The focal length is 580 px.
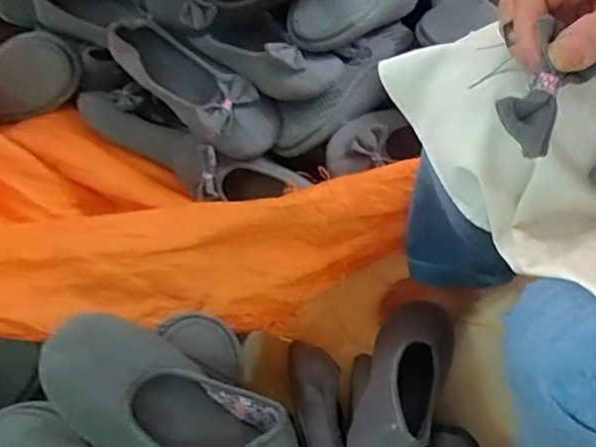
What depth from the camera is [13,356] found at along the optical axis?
0.645 meters

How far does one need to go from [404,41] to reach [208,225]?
364 mm

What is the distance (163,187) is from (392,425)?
1.440 ft

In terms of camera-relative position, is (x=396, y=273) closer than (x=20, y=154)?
Yes

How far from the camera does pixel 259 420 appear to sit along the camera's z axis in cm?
54.1

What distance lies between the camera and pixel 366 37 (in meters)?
0.771

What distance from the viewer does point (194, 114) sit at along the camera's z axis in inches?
30.03

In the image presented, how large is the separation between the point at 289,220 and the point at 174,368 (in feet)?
0.631

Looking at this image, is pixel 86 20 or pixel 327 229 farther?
pixel 86 20

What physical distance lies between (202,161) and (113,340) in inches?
11.85

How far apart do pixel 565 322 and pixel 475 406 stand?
1.578 feet

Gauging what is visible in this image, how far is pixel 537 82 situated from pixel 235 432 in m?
0.401

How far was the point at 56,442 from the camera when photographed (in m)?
0.529

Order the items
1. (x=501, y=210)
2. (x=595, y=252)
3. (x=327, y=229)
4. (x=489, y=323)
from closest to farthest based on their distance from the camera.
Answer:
(x=595, y=252), (x=501, y=210), (x=327, y=229), (x=489, y=323)

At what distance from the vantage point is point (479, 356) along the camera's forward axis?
2.404 feet

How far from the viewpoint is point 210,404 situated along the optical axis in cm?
54.4

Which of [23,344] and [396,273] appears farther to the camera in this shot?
[396,273]

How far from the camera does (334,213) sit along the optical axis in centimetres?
62.7

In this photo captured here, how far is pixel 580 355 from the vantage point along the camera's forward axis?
28.8 centimetres

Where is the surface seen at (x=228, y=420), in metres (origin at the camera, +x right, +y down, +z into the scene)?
(-0.060, 0.180, 0.541)

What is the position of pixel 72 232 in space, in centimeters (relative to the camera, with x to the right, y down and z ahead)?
(-24.1, 1.3, 71.1)

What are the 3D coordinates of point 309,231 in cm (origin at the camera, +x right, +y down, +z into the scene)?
(1.7, 1.0, 63.1)

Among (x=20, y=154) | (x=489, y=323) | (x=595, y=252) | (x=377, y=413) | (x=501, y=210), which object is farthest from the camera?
(x=20, y=154)
